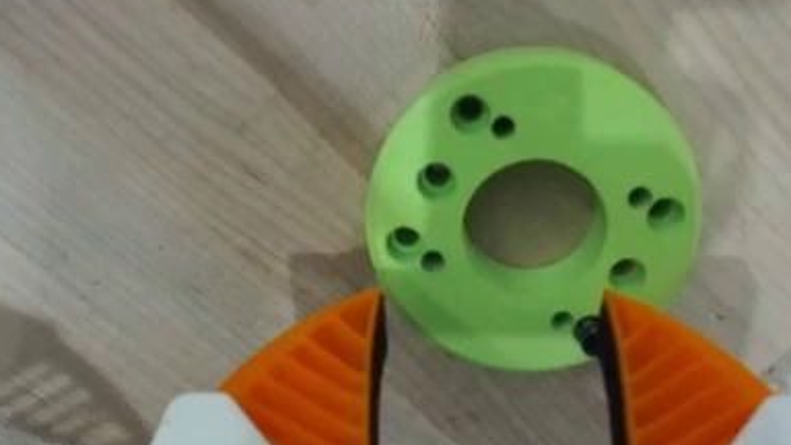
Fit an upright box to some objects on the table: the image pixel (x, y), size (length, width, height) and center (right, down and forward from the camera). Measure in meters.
1. green plastic disc: [485, 114]; [0.084, 0.082, 0.021]; [0.036, -0.004, 0.204] m

